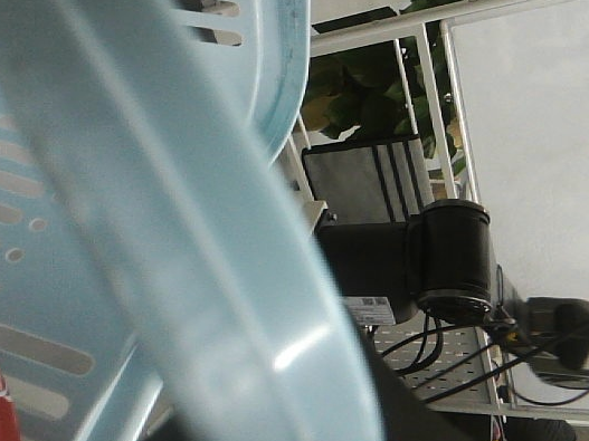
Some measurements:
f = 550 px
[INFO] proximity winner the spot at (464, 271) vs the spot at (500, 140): The spot at (464, 271).
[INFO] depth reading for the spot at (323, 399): 2.5 in.
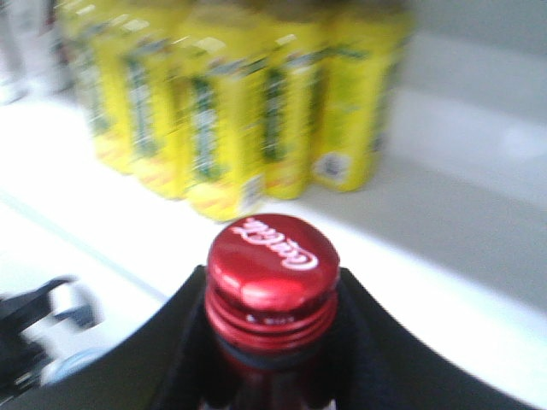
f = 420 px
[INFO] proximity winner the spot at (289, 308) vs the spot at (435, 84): The spot at (289, 308).
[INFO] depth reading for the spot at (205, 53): 11.8 in.
